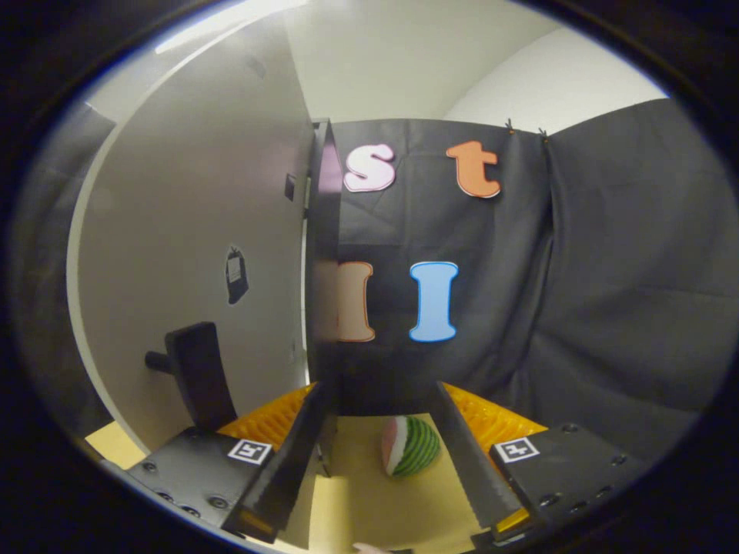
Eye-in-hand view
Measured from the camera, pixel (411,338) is 778mm away.
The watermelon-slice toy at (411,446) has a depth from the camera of 490mm.
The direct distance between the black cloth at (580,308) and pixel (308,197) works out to 782mm.
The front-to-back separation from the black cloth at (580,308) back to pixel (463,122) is 168mm.
